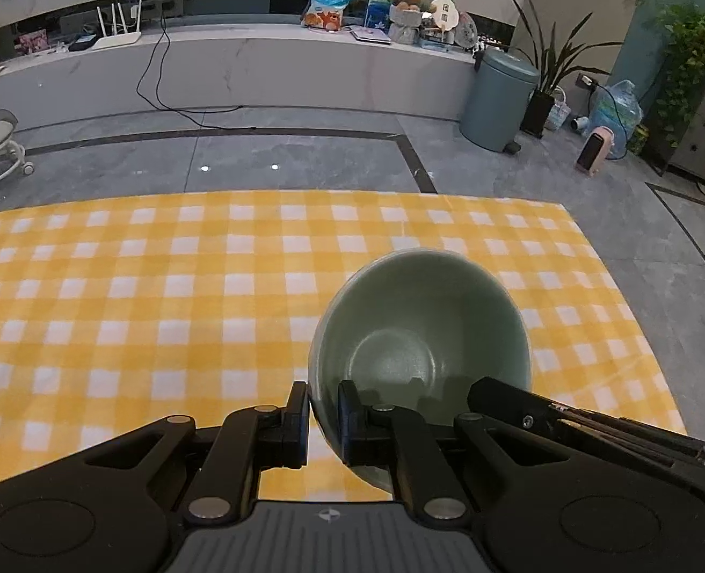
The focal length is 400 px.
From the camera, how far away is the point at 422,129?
157.1 centimetres

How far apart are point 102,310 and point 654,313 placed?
4.989ft

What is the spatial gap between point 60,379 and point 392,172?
1197 mm

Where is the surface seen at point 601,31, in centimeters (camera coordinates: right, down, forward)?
(139.7, -140.7, 154.9)

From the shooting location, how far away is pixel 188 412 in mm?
305

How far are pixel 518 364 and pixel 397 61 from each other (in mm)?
1599

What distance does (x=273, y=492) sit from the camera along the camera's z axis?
0.908ft

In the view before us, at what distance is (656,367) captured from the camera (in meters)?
0.42

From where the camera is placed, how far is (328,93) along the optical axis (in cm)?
151.5

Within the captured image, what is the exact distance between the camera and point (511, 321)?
158mm

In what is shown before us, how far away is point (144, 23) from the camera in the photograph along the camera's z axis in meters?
1.25

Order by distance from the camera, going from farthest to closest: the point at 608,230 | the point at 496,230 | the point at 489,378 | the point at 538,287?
the point at 608,230 > the point at 496,230 > the point at 538,287 > the point at 489,378

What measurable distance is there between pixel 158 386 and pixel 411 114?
5.365ft

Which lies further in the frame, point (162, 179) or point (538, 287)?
point (162, 179)

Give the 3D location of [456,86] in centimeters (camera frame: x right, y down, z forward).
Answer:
(46.2, -87.4, 155.4)

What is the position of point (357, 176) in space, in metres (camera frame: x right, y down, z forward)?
(0.020, -0.355, 1.259)

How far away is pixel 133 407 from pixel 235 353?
0.350 ft

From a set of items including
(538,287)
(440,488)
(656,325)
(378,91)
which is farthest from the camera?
(378,91)

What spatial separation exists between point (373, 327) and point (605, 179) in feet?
6.75

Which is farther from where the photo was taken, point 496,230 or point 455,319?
point 496,230

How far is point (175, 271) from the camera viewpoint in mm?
396

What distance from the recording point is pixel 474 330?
0.17 m

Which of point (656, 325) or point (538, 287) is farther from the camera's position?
point (656, 325)
